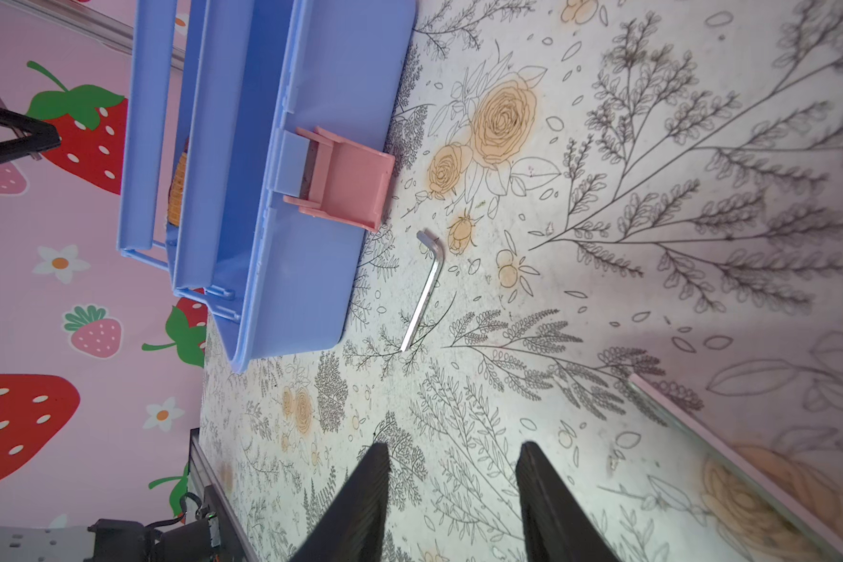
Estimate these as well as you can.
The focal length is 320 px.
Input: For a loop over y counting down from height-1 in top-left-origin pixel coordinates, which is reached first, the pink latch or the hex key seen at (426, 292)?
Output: The hex key
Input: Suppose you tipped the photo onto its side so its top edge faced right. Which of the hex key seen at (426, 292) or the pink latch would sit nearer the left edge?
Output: The hex key
